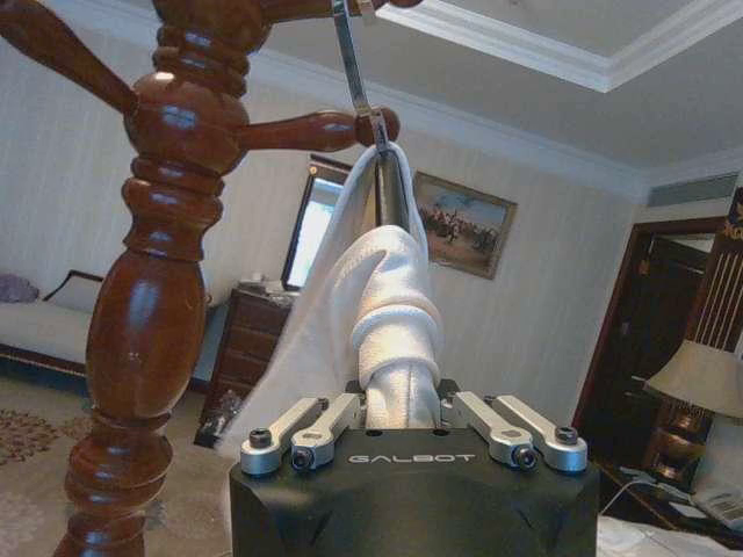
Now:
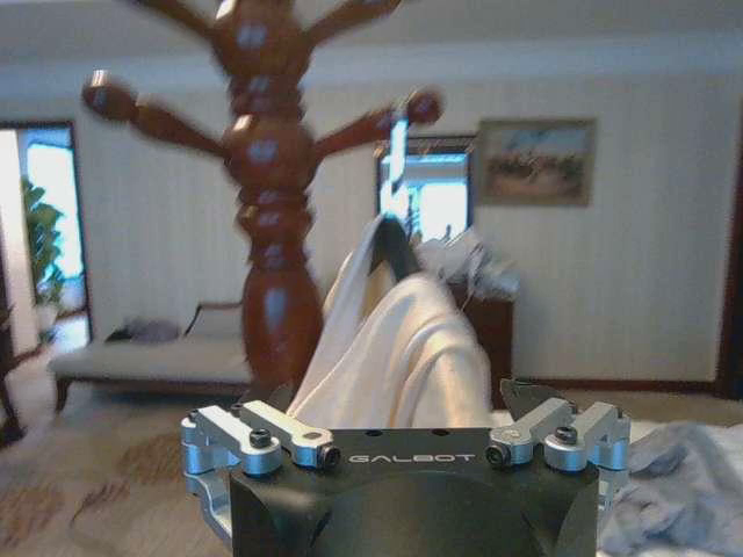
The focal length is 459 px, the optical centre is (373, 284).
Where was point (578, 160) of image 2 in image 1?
[493, 236]
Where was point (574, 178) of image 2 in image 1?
[485, 250]
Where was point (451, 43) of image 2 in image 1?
[409, 92]
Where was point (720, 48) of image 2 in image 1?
[624, 177]
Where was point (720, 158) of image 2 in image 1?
[606, 269]
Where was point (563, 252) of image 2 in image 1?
[460, 315]
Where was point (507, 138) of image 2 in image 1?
[438, 195]
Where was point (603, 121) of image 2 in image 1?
[522, 207]
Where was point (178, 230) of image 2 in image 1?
[72, 184]
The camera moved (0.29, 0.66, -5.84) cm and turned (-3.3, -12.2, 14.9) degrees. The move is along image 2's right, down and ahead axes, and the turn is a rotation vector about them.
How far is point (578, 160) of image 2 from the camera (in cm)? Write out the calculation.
Match in image 1: (493, 236)
Lens distortion: small
With the camera's turn undone = (493, 236) rotated by (3.3, 12.2, -14.9) degrees = (584, 159)
Parallax in x = 584 - 578 = 6 px, too small to triangulate
Depth by eye ≈ 324.5 cm
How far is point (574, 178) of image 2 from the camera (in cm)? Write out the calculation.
Match in image 1: (485, 250)
Lens distortion: small
With the camera's turn undone = (485, 250) rotated by (3.3, 12.2, -14.9) degrees = (579, 176)
Parallax in x = 579 - 574 = 5 px, too small to triangulate
Depth by eye ≈ 326.5 cm
